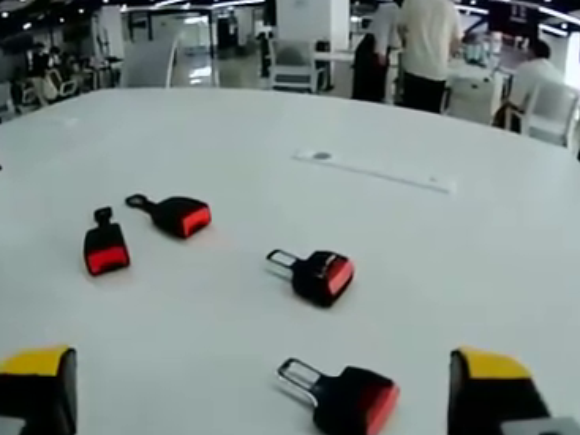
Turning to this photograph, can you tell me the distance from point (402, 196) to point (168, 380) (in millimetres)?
415

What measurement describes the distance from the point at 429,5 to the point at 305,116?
2102 mm

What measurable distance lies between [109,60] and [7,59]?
2.094 meters

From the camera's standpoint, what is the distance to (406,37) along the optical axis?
2298 millimetres

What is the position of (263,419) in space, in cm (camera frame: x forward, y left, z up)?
(20.4, 1.5, -14.3)

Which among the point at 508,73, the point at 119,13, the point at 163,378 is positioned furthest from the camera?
the point at 119,13

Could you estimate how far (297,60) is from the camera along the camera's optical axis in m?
3.055

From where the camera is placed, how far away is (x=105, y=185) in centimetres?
51.4

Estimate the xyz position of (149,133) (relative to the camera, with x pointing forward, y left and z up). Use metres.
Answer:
(0.772, 0.353, 0.213)

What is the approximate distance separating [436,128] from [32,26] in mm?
6937

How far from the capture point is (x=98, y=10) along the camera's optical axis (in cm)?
491.6

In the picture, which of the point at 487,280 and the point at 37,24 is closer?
the point at 487,280

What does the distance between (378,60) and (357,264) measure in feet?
9.055

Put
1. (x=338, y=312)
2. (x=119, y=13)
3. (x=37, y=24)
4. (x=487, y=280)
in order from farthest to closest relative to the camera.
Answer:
1. (x=119, y=13)
2. (x=37, y=24)
3. (x=487, y=280)
4. (x=338, y=312)

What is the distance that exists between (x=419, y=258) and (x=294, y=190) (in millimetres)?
220

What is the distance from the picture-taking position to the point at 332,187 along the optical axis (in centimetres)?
51.9

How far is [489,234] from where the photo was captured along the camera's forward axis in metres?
0.411

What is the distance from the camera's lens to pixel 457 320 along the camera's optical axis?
0.284 meters

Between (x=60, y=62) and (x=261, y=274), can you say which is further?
(x=60, y=62)

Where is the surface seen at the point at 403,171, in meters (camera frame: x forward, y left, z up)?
(0.584, -0.210, 0.082)

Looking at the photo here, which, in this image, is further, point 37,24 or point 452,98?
point 37,24

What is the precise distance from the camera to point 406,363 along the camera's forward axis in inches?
9.72

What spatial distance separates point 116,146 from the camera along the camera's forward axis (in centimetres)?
69.9
